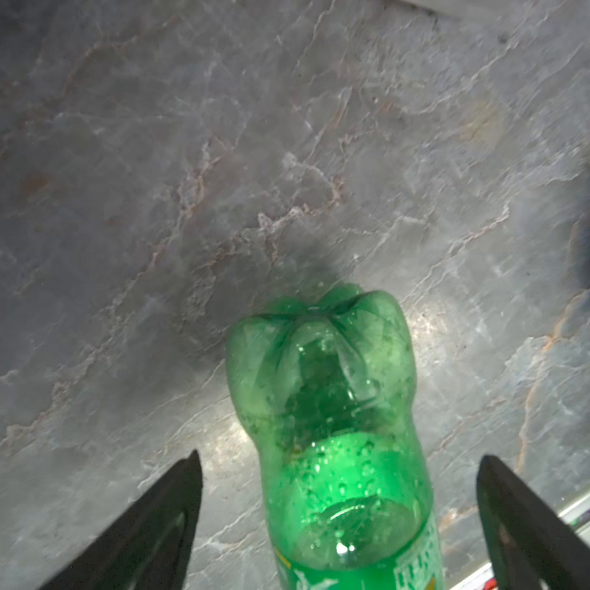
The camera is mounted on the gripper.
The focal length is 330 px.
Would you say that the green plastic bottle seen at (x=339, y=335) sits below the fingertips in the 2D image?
no

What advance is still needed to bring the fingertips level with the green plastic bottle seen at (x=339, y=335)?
roughly 0.8 inches

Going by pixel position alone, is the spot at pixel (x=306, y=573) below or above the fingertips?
below

